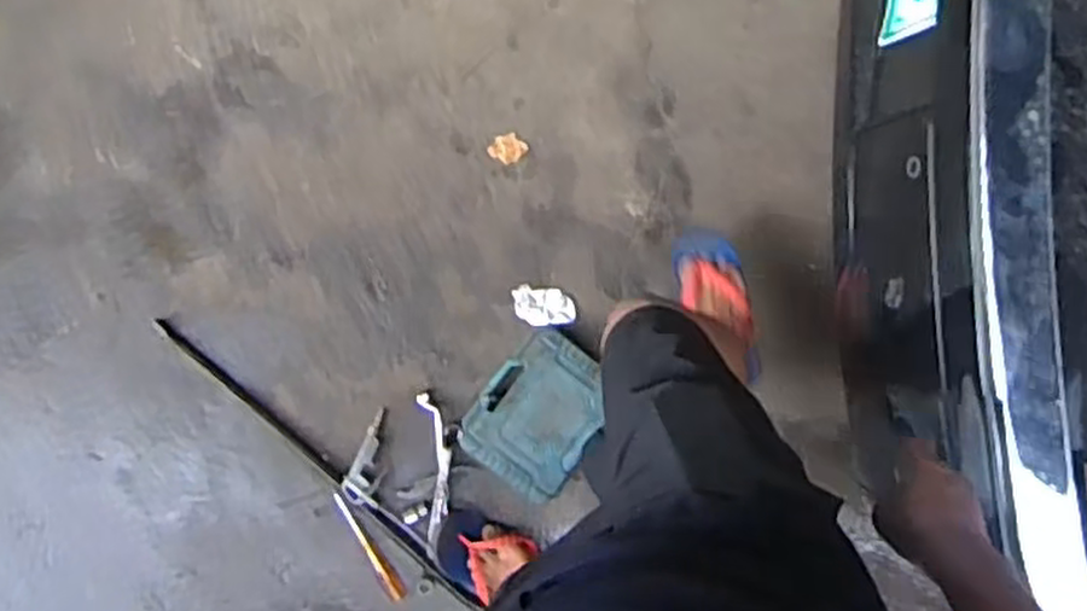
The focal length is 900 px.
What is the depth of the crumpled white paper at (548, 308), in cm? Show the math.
Endpoints: (512, 306), (577, 306)
Real size ≈ 10.5 cm
Size in pixels = 577 - 512 = 65 px
Depth = focal length * real size / size in pixels = 900 * 10.5 / 65 = 145.4 cm
